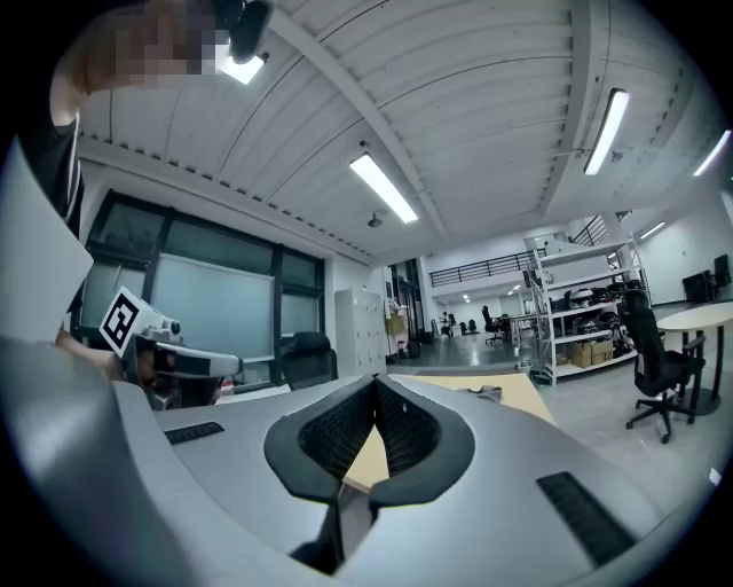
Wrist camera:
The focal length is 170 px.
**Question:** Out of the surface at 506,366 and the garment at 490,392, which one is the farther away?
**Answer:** The surface at 506,366.

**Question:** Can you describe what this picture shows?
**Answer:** A wide-angle view over a gripper's dark fingers shows a large room with a light-coloured table, office chairs, metal shelves, long ceiling lights and, at the left, part of a person near a device with a black-and-white square marker.

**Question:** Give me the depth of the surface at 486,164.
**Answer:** 1.60 metres.

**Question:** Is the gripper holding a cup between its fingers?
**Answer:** No, there is no cup between the gripper's fingers.

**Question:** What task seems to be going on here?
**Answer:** Setting up or handling grippers at a table

